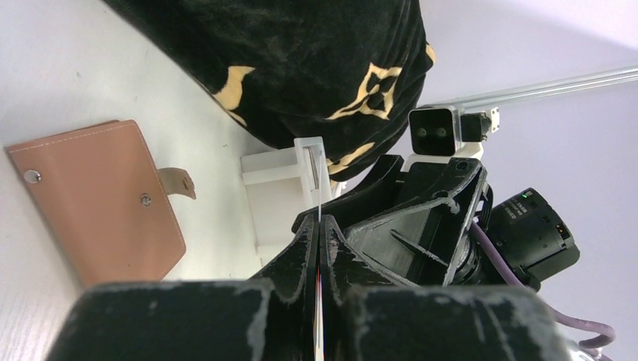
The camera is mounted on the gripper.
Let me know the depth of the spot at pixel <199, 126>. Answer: 31.2 centimetres.
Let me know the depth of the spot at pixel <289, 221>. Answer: 37.8 centimetres.
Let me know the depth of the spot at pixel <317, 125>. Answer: 49.3 centimetres.
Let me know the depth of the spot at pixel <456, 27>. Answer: 86.2 centimetres.
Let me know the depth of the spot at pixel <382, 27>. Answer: 37.8 centimetres.
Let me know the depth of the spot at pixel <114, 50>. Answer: 22.3 centimetres.
